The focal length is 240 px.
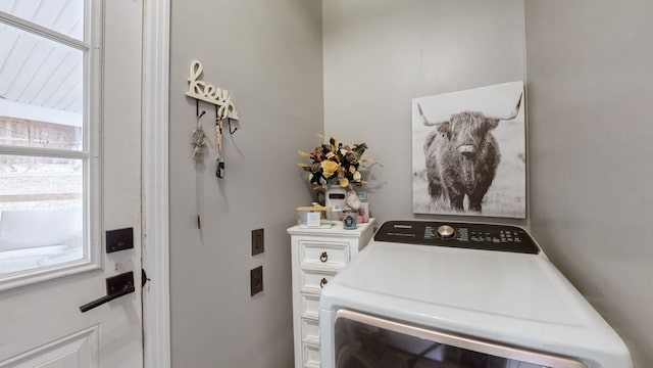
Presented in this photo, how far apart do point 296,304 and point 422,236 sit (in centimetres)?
75

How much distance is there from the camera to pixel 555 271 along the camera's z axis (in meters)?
0.78

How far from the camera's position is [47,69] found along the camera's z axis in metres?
0.68

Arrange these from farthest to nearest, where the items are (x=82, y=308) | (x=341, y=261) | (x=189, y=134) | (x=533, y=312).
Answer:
(x=341, y=261) → (x=189, y=134) → (x=82, y=308) → (x=533, y=312)

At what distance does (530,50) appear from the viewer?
125 centimetres

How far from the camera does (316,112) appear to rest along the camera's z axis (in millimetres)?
1772

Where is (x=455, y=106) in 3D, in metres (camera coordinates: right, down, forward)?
(0.77, -0.46, 1.44)

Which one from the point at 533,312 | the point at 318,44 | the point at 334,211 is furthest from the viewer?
the point at 318,44

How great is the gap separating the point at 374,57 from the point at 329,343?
5.57 ft

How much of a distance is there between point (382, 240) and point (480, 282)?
20.1 inches

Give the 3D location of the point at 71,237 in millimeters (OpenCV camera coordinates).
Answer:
(-767, 161, 726)

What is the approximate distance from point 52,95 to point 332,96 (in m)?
1.46

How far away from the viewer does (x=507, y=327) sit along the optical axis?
0.49 meters

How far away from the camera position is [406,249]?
104cm

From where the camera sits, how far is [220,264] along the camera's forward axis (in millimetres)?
1054

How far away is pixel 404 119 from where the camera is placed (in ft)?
5.23

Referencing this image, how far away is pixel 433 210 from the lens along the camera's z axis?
1.49m

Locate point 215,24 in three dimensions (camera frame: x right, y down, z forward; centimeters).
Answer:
(-48, -69, 104)

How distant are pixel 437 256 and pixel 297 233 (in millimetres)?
684

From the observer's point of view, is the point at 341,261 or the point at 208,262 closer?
the point at 208,262

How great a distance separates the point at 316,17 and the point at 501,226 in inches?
72.1

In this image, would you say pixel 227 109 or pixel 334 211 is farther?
pixel 334 211

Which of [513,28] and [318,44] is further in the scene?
[318,44]
